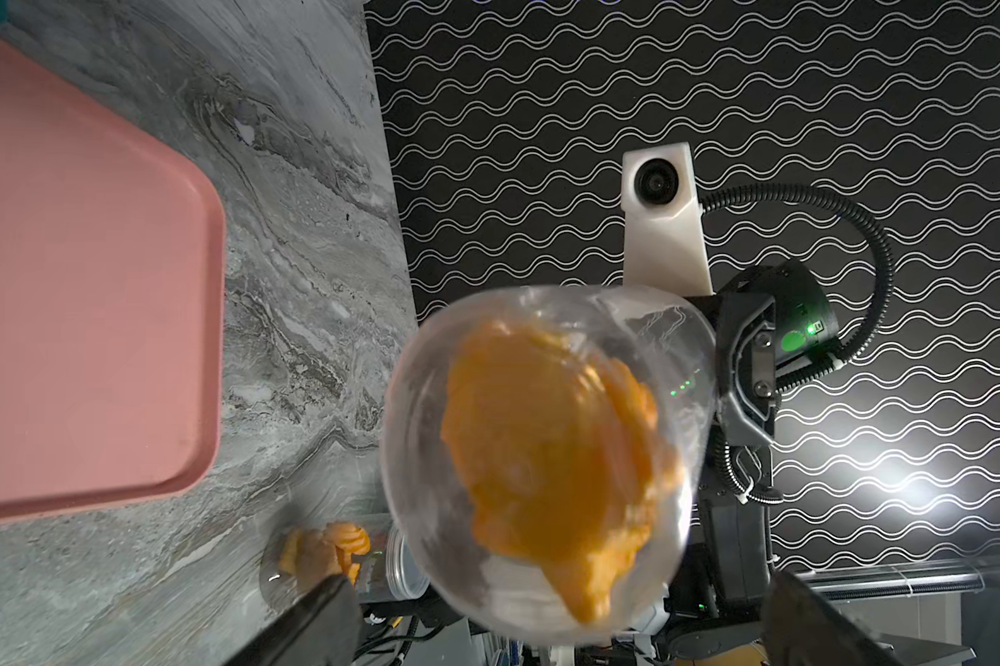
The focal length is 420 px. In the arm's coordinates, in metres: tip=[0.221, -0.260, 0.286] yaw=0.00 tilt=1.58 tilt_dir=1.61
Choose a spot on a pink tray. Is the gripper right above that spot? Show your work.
Pink tray: pixel (93, 211)
Going straight down, the gripper lands: left of the image
Offset right in the image ≈ -0.098 m (as if seen from straight overhead; perspective puts the point's pixel right of the landing spot)
Offset up in the image ≈ 0.193 m
Image right, in the arm's axes = (cos(yaw), sin(yaw)) = (cos(0.00), sin(0.00)) = (1.000, 0.000)
Image up, in the arm's axes = (-sin(yaw), cos(yaw)) = (0.000, 1.000)
Move = offset right * image right + offset up * image up = -0.098 * (1.000, 0.000) + 0.193 * (0.000, 1.000) = (-0.098, 0.193) m
New position = tip + move = (0.221, -0.260) + (-0.098, 0.193) = (0.123, -0.067) m
Length of the move = sqrt((-0.098)^2 + 0.193^2) = 0.216 m
Lined up (within 0.02 m)? 0.216 >= 0.02, so no
